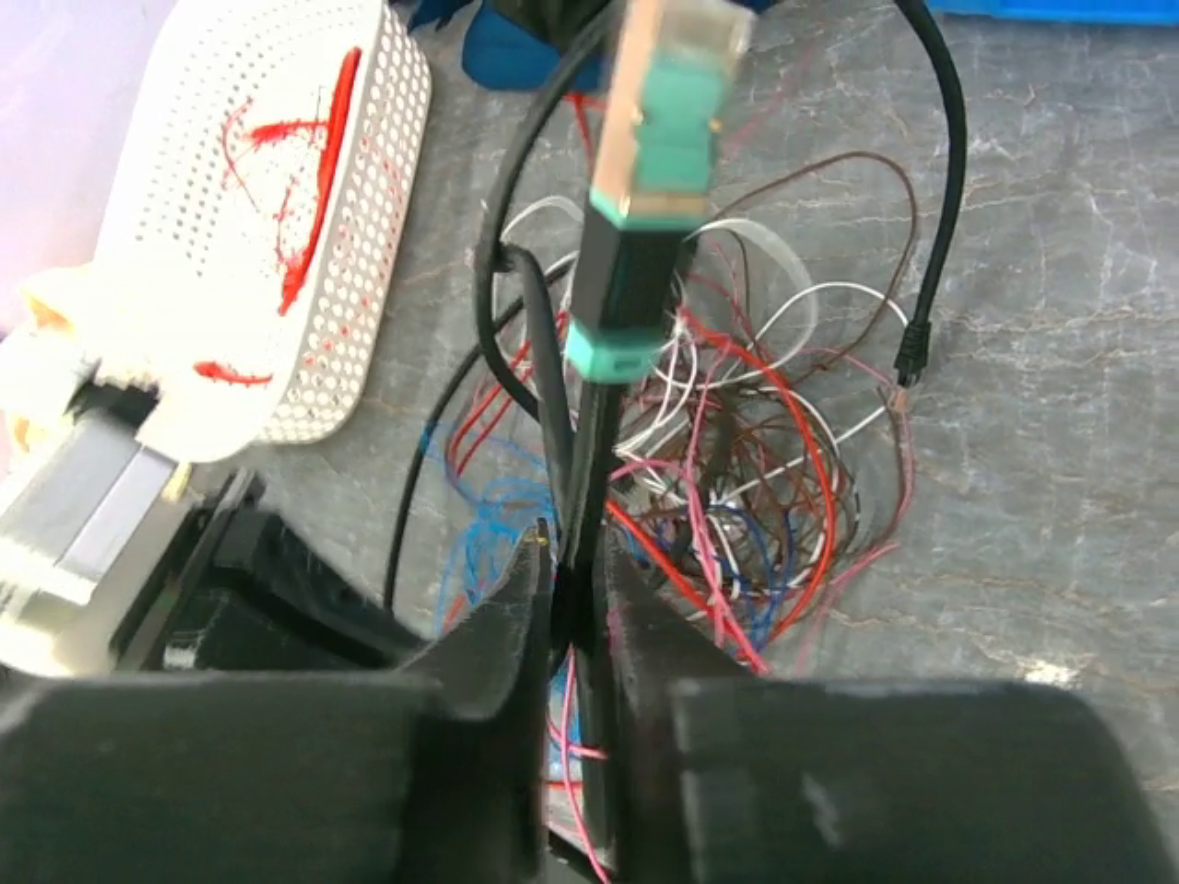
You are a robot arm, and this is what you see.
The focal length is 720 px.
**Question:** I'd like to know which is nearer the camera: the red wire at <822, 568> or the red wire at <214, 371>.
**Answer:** the red wire at <822, 568>

